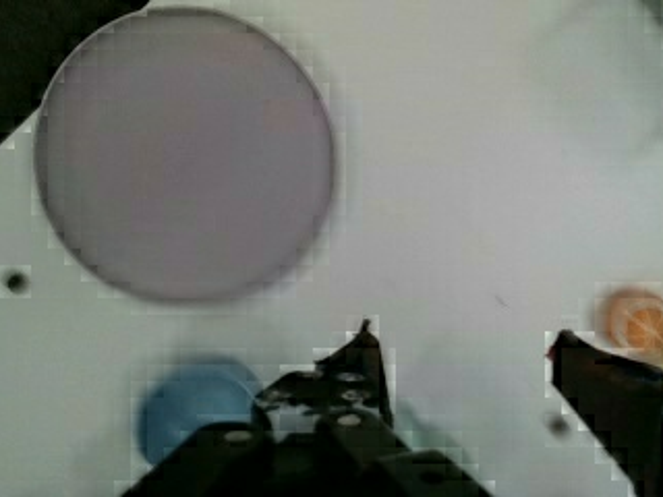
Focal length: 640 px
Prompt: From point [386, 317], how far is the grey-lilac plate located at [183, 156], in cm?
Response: 21.1 cm

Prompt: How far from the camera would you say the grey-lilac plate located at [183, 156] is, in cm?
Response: 50.9 cm

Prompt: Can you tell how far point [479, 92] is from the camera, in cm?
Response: 53.9 cm

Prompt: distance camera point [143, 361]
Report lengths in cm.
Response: 52.7 cm

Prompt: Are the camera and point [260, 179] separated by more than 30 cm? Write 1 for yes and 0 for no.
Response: 1

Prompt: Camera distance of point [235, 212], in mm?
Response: 519 mm

